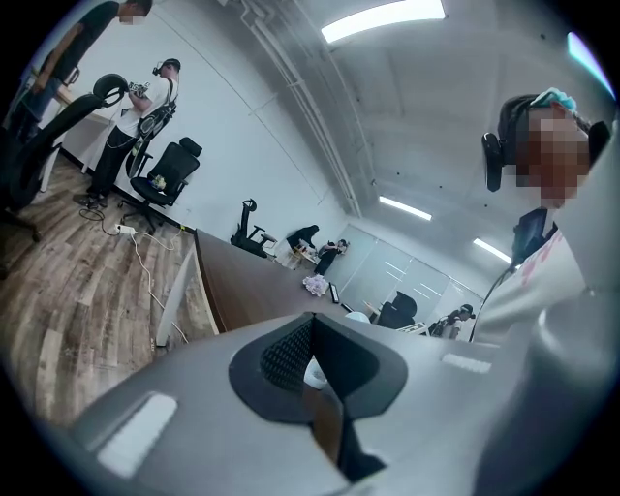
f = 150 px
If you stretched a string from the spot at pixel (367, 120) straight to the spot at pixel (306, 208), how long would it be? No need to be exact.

approx. 2.4 m

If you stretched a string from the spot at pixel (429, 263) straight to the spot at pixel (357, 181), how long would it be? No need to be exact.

approx. 2.9 m

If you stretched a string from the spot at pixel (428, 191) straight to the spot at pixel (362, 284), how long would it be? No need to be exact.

approx. 2.9 m

